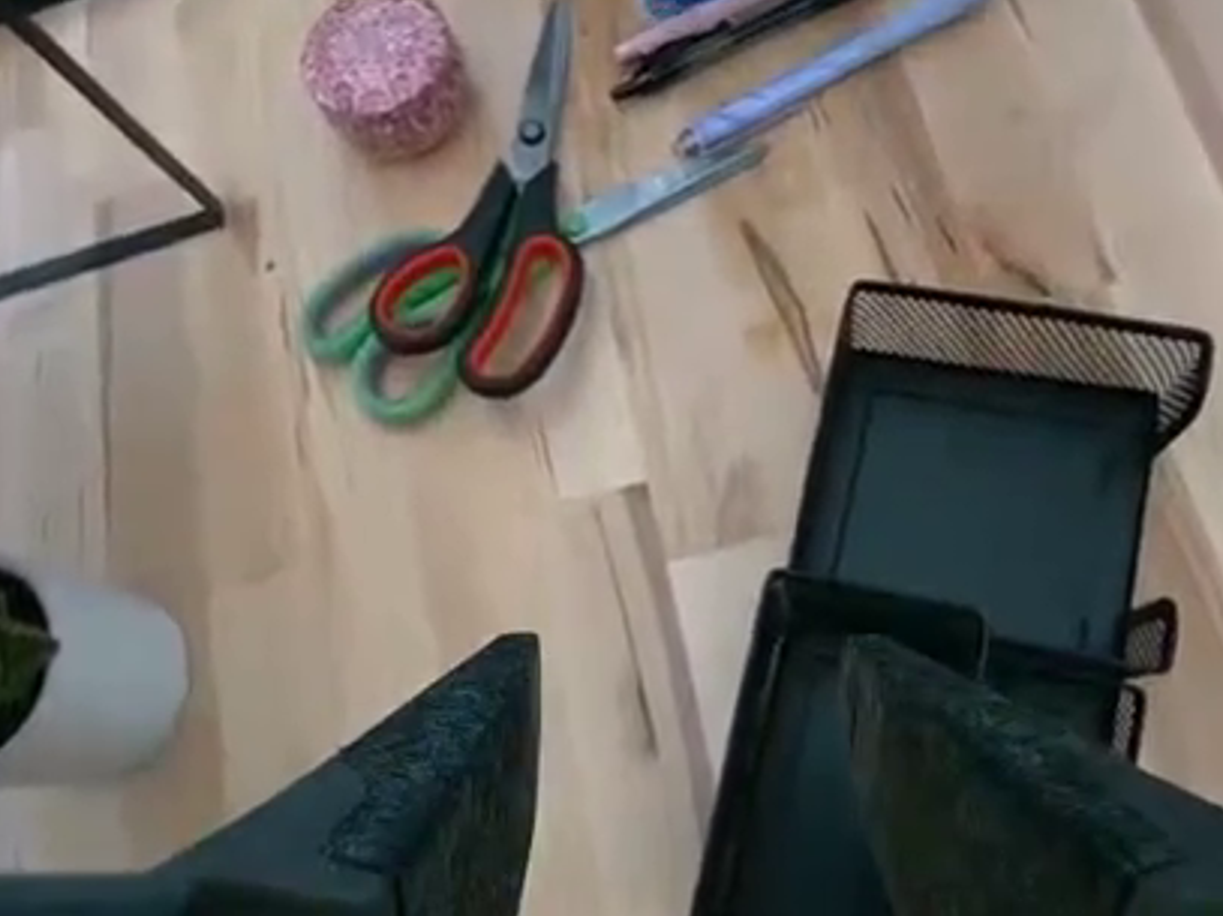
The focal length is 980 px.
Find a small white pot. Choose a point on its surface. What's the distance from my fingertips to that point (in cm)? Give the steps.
Where the fingertips would meet: at (702, 681), depth: about 11.0 cm
Small white pot: at (64, 677), depth: about 30.8 cm
Forward = object depth - fingertip depth = 30.8 - 11.0 = 19.8 cm
Right of the fingertips: about -18.5 cm
Down from the fingertips: about 3.4 cm
Distance = sqrt(forward^2 + right^2 + down^2) = sqrt(19.8^2 + (-18.5)^2 + 3.4^2) = 27.3 cm
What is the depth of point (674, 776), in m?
0.327
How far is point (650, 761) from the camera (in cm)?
32.9
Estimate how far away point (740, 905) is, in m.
0.311
